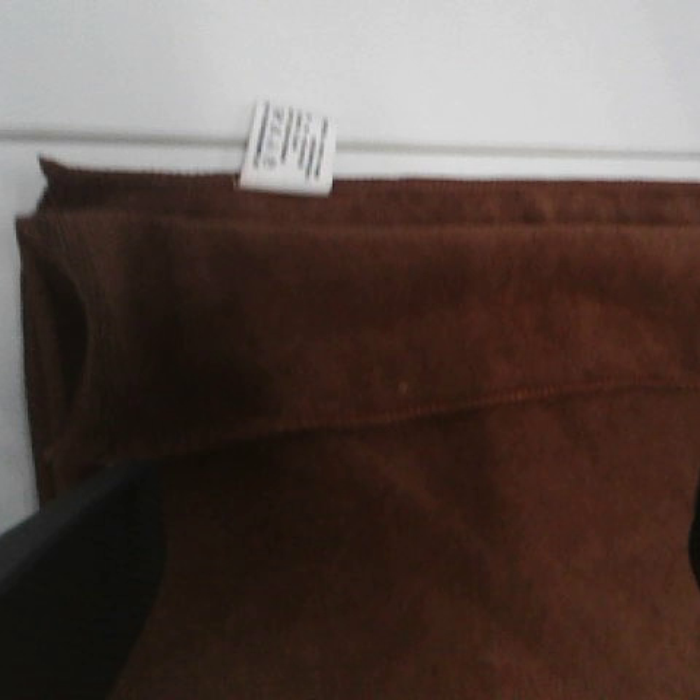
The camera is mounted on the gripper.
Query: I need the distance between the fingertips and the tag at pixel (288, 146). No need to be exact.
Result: About 14 cm from the tag at pixel (288, 146).
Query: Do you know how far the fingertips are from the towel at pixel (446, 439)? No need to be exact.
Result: I'd put it at 10 cm.
